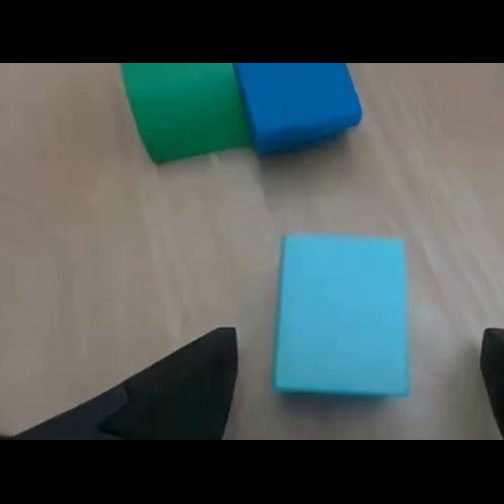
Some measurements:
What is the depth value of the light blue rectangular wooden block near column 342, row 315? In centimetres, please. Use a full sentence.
The light blue rectangular wooden block near column 342, row 315 has a depth from the camera of 10.1cm.
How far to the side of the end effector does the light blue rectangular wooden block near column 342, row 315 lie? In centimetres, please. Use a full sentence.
The left/right displacement of the light blue rectangular wooden block near column 342, row 315 relative to the tool tip is 0.5cm to the left.
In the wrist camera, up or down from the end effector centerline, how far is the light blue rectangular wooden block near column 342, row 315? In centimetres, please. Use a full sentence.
Seen from the wrist camera, the light blue rectangular wooden block near column 342, row 315 sits off the gripper axis vertically, at 1.0cm up.
